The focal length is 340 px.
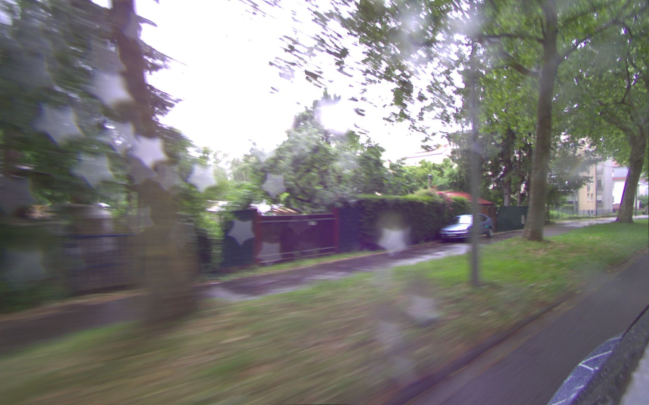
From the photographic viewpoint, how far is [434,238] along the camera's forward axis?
18979 mm

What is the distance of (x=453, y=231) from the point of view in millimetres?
17728

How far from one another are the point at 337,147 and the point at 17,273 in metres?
12.5

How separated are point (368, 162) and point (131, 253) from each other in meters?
12.6

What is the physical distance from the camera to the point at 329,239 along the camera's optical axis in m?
14.1

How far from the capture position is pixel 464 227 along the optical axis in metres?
17.4

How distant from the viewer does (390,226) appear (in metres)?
16.1

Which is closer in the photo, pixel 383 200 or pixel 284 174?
pixel 383 200

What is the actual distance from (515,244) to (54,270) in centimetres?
1288

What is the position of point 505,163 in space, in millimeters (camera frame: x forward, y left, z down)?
(27147, -14975, -2761)

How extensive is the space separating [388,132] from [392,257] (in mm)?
10242

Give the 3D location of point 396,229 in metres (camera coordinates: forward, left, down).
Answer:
(16.36, -3.72, 1.44)

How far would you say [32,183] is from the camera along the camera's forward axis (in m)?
8.55

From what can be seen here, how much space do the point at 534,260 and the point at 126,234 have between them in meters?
9.87

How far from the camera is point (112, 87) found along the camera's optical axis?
3.43 m

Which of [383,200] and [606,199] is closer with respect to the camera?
[383,200]

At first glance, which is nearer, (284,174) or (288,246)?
(288,246)

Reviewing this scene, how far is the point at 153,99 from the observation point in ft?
11.9

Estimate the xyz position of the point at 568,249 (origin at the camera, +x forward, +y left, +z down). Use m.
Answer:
(9.28, -6.88, 1.35)

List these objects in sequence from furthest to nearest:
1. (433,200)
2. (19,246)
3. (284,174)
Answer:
(433,200), (284,174), (19,246)

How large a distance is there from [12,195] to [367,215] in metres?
12.7

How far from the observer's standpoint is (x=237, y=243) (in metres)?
11.3

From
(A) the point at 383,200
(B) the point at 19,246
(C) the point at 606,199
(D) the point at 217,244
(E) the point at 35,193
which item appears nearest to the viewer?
(B) the point at 19,246
